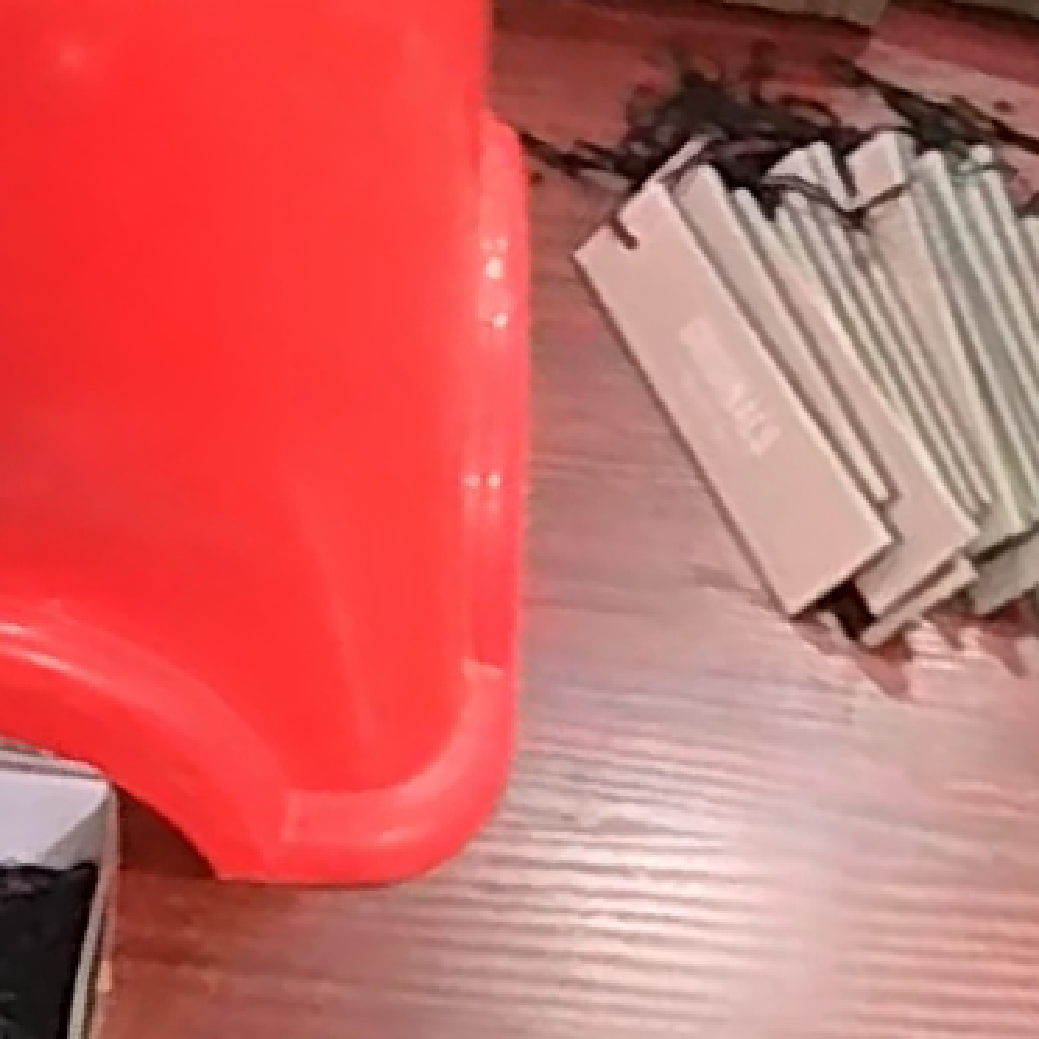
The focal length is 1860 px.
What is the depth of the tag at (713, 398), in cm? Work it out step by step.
Edge pixels: (608, 225), (842, 585)
Physical size ≈ 11.3 cm
Apparent size = √((842 − 608)² + (585 − 225)²) = 429 px
Distance = focal length × physical size / apparent size = 1860 × 11.3 / 429 = 49.0 cm
